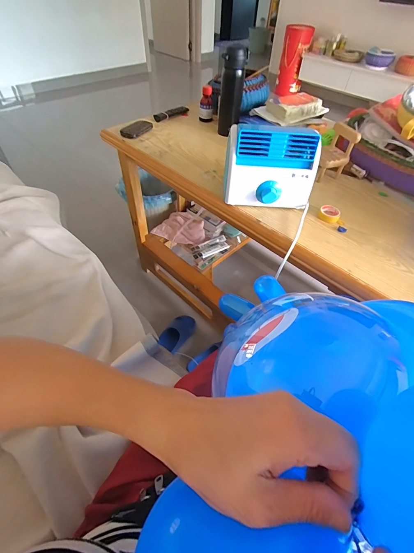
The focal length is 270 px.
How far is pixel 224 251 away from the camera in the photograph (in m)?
1.125

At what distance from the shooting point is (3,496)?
429mm

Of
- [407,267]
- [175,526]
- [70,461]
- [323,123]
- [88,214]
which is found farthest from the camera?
[88,214]

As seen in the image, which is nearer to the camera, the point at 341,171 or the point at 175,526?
the point at 175,526

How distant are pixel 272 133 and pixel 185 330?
702 mm

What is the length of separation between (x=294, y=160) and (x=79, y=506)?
2.342 feet

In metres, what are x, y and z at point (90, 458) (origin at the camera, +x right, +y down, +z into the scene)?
(-0.188, 0.294, 0.438)

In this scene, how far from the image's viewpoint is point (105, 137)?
85.1 cm

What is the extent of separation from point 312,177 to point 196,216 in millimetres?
676

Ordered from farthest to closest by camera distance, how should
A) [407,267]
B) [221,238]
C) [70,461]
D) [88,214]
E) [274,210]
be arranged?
[88,214] → [221,238] → [274,210] → [407,267] → [70,461]

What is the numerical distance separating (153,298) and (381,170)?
1.136 meters

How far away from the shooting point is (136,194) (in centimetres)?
102.6

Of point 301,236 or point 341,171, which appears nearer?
point 301,236

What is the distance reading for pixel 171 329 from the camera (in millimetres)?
1005

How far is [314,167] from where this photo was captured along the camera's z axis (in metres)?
0.561

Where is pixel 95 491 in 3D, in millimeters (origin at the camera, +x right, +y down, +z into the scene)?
(-175, 334, 421)

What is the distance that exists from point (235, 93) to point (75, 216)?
107.6cm

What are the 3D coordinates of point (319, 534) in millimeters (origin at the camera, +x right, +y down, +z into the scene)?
(63, 145, 152)

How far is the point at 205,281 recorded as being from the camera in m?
1.027

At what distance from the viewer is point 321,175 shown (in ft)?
2.297

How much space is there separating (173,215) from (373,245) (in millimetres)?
861

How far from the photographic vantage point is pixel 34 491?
1.387 ft

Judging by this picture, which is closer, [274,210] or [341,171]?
[274,210]
